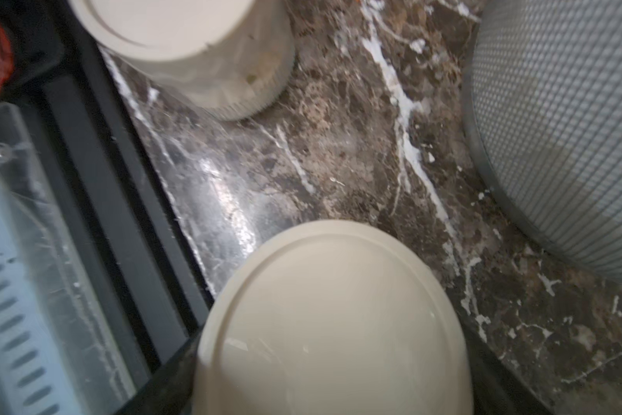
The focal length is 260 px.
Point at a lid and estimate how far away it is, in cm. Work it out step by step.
Location: (331, 335)
Edges: (208, 319), (457, 319)
Size in pixels = 457 − 208 = 249 px
True size ≈ 7.6 cm
Distance from the camera = focal length × true size ÷ size in pixels = 260 × 7.6 ÷ 249 = 7.9 cm
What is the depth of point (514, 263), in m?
0.163
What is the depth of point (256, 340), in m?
0.078
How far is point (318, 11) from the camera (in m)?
0.179
